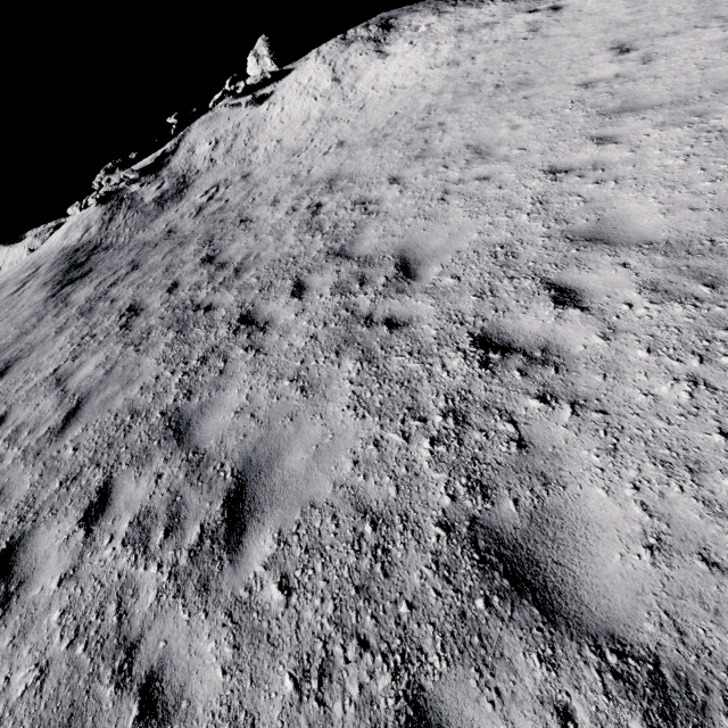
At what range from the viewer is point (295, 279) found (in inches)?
266

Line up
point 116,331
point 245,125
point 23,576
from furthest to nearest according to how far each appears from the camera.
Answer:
point 245,125 → point 116,331 → point 23,576

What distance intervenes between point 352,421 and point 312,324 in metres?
2.10

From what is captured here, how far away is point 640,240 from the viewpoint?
4.30 metres

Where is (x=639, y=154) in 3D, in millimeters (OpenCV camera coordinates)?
(4203, -3198, 5547)

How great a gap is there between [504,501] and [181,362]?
17.1ft

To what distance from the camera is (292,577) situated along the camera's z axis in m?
2.89

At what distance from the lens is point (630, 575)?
2254 mm

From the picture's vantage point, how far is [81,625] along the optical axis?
10.4 feet

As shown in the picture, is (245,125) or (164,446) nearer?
(164,446)

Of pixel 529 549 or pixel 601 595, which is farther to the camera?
pixel 529 549

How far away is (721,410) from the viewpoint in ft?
8.95

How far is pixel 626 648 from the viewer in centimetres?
204

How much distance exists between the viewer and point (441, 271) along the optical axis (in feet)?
17.3

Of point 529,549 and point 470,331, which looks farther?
point 470,331

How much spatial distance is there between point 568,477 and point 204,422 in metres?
4.04

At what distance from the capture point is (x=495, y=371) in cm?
370

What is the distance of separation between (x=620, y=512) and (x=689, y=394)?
1.20 metres

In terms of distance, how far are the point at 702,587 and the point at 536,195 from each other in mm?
5550

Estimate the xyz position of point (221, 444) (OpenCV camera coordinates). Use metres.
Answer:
(-1.67, 0.94, 4.25)

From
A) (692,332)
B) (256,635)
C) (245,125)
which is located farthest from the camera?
(245,125)

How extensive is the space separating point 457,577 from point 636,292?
335 centimetres

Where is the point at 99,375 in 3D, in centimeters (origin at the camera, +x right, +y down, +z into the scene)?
(-473, 21, 650)
